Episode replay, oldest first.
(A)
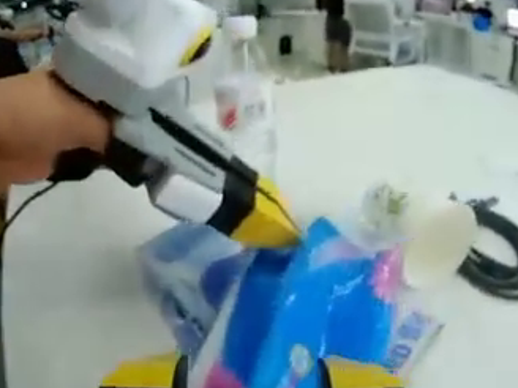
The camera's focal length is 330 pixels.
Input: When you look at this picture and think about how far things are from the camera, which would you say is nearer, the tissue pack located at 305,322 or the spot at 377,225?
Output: the tissue pack located at 305,322
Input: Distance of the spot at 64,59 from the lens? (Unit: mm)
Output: about 130 millimeters
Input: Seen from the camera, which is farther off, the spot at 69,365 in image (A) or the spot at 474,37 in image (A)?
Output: the spot at 474,37 in image (A)
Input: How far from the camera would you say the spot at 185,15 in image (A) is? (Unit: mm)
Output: about 139 millimeters
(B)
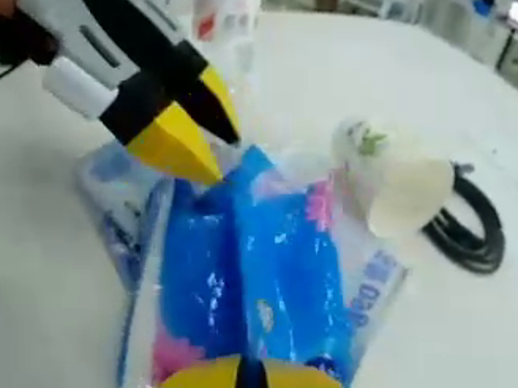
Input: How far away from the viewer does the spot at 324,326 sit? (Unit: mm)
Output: about 141 millimeters
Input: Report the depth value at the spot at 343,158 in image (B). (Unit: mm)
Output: about 243 millimeters
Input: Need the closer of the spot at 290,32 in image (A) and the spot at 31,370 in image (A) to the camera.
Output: the spot at 31,370 in image (A)
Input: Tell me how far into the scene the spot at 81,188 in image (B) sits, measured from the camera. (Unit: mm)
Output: about 218 millimeters
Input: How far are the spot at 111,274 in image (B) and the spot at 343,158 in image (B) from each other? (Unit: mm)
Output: about 177 millimeters
